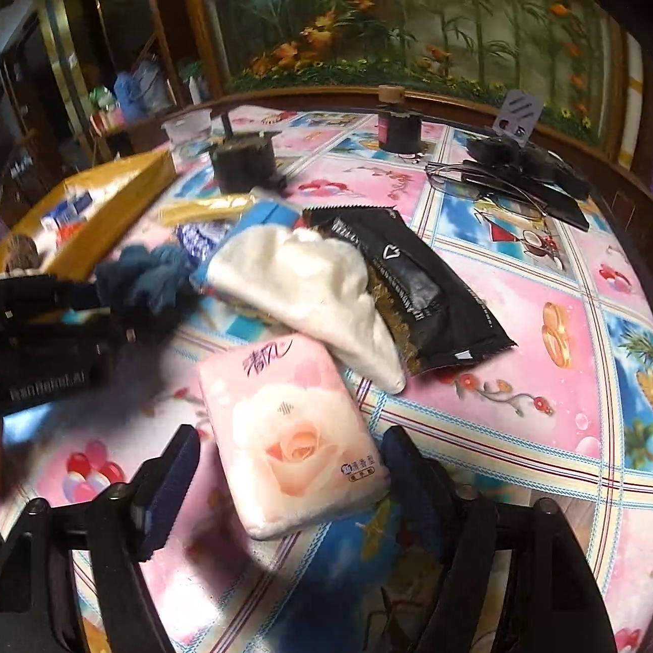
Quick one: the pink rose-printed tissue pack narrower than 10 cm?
Yes
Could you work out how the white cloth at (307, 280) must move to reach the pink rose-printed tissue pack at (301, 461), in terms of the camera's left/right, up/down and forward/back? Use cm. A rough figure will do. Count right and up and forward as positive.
[+0, -7, -3]
